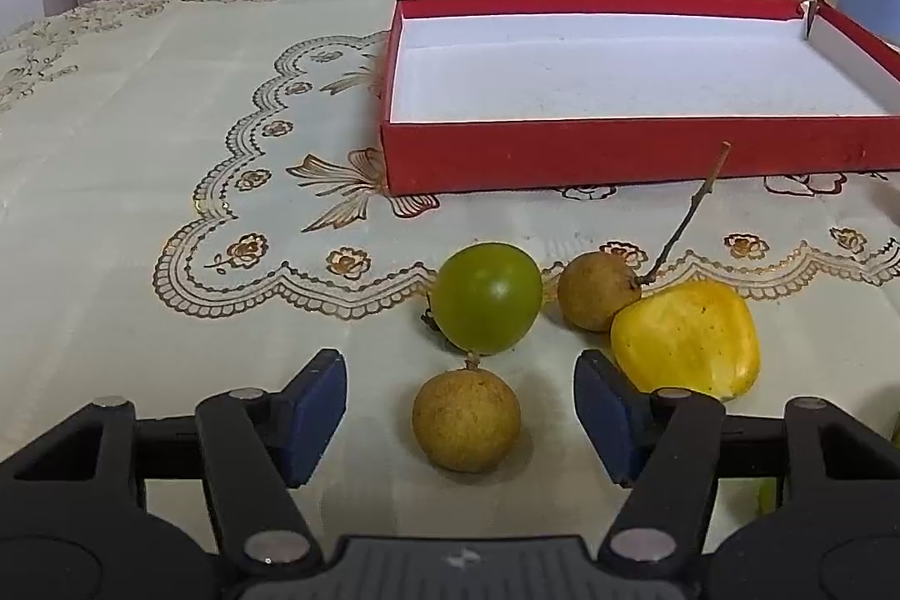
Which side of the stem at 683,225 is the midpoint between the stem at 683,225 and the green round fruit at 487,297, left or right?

left

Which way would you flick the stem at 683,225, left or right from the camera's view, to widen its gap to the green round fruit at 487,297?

right

